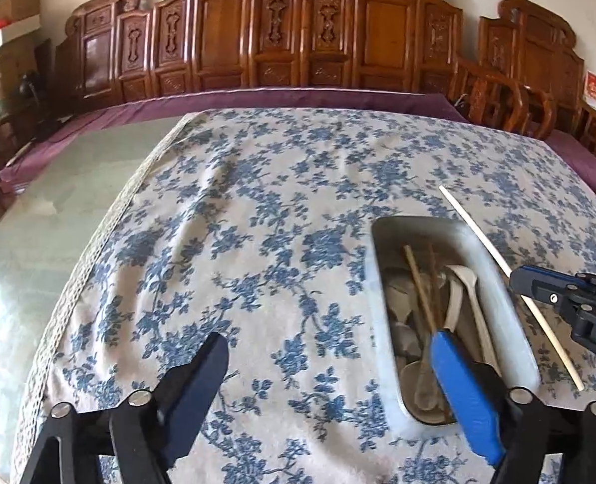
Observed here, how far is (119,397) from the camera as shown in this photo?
0.216 m

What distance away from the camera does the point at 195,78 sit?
1209mm

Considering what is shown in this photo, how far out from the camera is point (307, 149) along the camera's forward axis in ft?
1.708

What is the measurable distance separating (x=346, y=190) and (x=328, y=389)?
277 mm

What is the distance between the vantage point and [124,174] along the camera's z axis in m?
0.493

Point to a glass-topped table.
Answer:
(57, 214)

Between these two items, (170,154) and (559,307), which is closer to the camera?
(559,307)

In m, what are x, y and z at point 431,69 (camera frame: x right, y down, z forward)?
(0.565, -0.775, 1.108)

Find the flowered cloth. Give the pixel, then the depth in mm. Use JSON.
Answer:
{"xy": [257, 224], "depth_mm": 383}

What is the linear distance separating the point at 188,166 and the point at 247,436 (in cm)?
42.9

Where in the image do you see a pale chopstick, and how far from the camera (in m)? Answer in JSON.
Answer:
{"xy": [475, 227], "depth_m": 0.287}

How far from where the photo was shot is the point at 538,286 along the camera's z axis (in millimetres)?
146

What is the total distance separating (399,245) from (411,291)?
6.3 cm

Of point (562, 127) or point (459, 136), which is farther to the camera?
point (562, 127)

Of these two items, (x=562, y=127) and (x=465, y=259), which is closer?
(x=465, y=259)

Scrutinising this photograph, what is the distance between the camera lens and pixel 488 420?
6.1cm

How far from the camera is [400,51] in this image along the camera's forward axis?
3.572ft

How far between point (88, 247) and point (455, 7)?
1.538 metres

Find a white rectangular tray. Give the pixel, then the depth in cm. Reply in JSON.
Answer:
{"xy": [486, 277], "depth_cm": 26.4}

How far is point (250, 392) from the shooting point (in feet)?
0.757

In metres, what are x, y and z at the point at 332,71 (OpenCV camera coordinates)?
(0.131, -0.736, 1.169)
